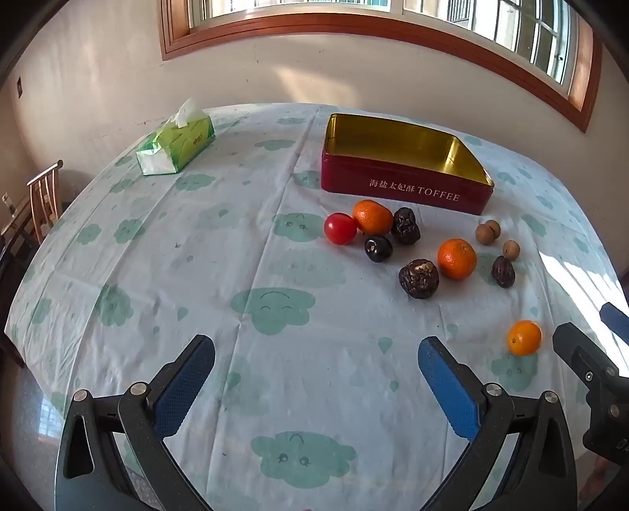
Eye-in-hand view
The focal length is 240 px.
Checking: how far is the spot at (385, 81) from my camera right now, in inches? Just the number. 20.6
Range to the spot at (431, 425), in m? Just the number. 0.136
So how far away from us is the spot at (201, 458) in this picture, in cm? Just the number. 11.8
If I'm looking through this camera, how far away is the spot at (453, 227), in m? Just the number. 0.261
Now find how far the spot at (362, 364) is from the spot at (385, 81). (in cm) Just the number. 71.7
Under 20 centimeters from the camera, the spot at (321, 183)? no
